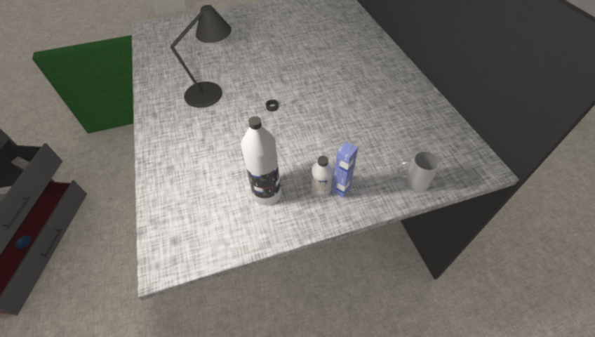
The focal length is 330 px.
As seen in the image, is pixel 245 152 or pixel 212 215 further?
pixel 212 215

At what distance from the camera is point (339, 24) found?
63.99 inches

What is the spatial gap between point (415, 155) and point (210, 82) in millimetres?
847

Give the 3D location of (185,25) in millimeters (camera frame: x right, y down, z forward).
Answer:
(-557, -710, 1649)

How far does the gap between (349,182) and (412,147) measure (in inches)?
11.65

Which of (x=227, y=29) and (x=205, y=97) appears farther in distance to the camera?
(x=205, y=97)

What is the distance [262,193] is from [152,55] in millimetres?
968

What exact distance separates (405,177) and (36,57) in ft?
7.162

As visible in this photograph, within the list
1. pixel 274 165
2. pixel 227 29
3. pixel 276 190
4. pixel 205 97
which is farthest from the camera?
pixel 205 97

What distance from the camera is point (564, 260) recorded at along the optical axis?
5.852 feet

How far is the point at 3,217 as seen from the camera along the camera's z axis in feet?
4.919

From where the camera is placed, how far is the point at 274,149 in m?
0.842

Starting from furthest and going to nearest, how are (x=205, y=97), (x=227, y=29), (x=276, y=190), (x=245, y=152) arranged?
(x=205, y=97), (x=227, y=29), (x=276, y=190), (x=245, y=152)

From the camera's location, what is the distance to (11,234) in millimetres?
1546

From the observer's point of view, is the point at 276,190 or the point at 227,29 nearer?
the point at 276,190

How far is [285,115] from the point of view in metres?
1.240

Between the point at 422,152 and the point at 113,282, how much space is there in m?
1.686

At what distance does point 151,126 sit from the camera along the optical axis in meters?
1.217

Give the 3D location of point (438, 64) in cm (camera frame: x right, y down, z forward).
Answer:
(54.1, -39.9, 126.8)

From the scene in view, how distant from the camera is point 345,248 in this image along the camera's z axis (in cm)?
184.9

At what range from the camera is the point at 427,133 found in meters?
1.169

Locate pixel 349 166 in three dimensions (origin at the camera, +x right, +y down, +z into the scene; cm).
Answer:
(14.2, -0.5, 90.3)

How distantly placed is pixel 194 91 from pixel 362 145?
0.688 meters
